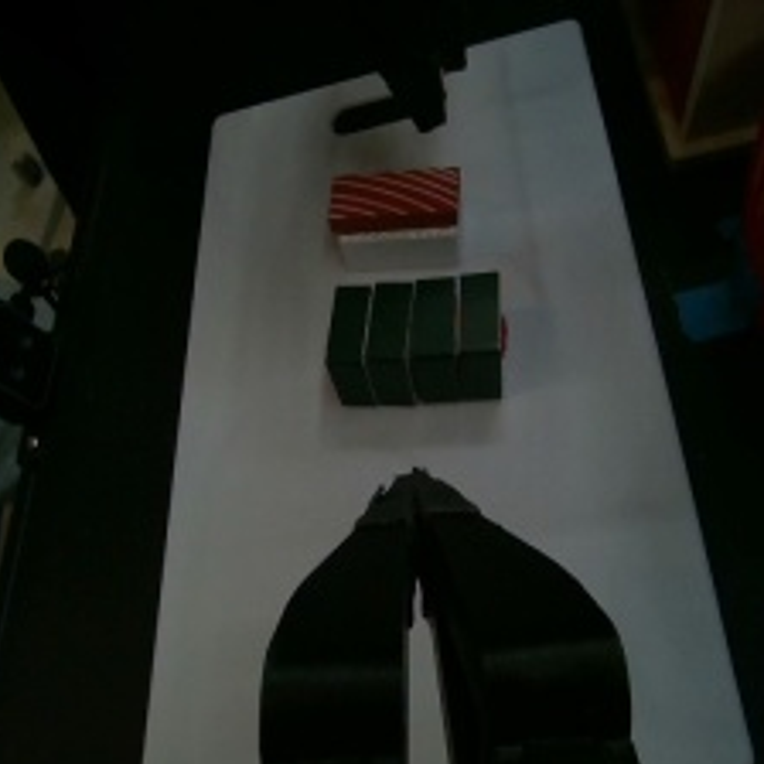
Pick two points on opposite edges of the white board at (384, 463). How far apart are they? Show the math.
Physical size ≈ 27.4 cm
Edge pixels: (173, 514), (667, 397)
Size in the image = √((667 - 173)² + (514 - 397)²) = 508 px
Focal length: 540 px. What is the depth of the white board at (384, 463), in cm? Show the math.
Distance = focal length × physical size / size in the image = 540 × 27.4 / 508 = 29.1 cm
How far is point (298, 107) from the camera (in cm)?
41.9
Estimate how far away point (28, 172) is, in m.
1.907
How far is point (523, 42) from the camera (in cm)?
38.9
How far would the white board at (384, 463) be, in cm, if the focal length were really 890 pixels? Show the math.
Distance = focal length × physical size / size in the image = 890 × 27.4 / 508 = 48.0 cm
